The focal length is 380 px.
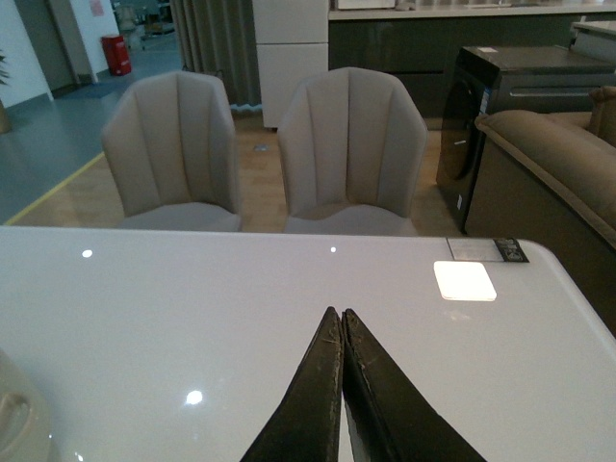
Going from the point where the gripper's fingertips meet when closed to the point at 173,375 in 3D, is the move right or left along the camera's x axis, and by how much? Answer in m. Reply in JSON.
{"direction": "left", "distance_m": 0.188}

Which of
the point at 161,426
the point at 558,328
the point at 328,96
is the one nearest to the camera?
the point at 161,426

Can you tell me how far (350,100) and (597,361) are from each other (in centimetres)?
91.3

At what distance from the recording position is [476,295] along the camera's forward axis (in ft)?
2.079

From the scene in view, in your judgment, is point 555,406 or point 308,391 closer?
point 308,391

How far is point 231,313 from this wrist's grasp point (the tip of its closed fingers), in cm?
53.6

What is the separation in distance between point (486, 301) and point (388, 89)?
0.760 metres

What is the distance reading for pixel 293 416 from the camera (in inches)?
2.56

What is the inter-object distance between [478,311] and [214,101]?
91.5 centimetres

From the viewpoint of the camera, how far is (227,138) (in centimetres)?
114.0

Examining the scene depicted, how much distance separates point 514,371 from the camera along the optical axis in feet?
1.686

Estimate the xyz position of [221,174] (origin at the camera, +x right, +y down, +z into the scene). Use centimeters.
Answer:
(-27.4, -19.3, 121.5)

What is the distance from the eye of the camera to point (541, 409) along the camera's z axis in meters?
0.468

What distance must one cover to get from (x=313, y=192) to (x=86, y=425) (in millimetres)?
967

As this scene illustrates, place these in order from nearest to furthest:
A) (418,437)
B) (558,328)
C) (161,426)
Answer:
(418,437) < (161,426) < (558,328)

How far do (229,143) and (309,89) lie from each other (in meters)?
0.290

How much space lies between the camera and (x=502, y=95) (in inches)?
65.42

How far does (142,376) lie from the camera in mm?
507

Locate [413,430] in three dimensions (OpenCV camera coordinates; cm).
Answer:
(1.7, 3.2, 6.3)

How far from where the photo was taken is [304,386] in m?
0.071

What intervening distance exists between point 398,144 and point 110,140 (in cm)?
86.8

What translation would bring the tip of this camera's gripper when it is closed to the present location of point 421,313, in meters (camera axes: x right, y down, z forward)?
(0.169, 0.100, 0.502)

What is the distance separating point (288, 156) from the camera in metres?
1.164

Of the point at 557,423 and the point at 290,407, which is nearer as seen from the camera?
the point at 290,407

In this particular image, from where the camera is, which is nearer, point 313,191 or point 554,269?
point 554,269

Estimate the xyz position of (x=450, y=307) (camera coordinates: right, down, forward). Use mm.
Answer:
(229, 115, 614)

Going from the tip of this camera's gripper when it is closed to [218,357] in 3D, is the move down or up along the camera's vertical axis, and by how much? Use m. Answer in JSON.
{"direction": "down", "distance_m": 0.147}
